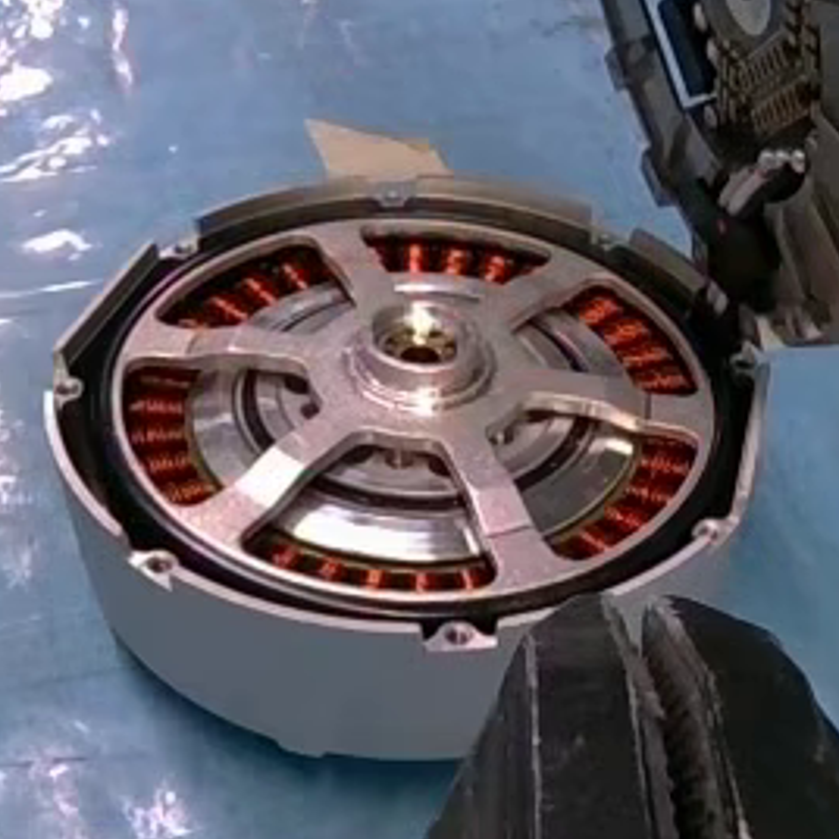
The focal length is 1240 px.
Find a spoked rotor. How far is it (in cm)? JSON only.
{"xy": [411, 408], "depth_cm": 16.1}
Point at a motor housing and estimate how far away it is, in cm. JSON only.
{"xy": [208, 630], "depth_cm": 14.3}
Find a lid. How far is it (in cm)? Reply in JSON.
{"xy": [759, 32], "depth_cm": 14.5}
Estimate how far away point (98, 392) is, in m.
0.159
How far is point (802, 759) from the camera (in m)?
0.074
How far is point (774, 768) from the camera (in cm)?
7.3
